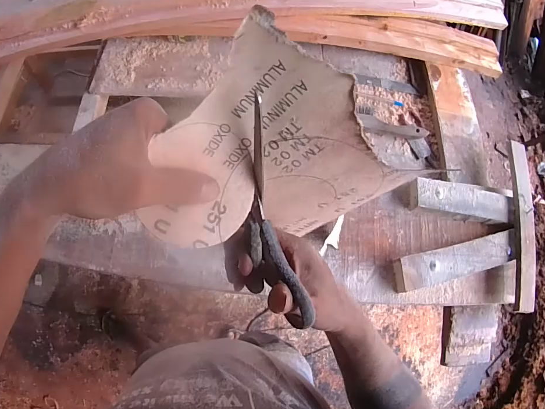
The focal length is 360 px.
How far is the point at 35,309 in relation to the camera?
3.834ft

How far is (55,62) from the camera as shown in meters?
1.47

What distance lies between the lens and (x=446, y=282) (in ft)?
1.93

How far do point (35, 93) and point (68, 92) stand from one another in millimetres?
188

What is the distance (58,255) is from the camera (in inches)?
20.19

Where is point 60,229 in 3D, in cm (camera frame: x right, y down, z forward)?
(-35.7, 4.6, 52.9)

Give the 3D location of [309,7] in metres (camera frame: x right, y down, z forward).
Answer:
(0.096, -0.411, 0.674)

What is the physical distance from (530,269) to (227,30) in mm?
775

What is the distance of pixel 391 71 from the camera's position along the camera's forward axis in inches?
30.33

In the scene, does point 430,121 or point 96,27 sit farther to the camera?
point 430,121

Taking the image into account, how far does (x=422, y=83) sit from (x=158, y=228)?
2.468ft

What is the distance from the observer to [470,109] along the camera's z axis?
734 millimetres

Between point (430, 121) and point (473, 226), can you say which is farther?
point (430, 121)

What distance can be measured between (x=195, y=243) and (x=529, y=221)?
2.252 ft

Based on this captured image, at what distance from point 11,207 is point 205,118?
134mm

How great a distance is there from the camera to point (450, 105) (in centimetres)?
72.5

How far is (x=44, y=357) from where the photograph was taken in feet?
3.70

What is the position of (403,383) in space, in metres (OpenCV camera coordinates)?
(0.160, 0.202, 0.356)

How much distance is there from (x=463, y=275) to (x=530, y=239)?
0.19 meters

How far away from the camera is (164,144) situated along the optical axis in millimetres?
211
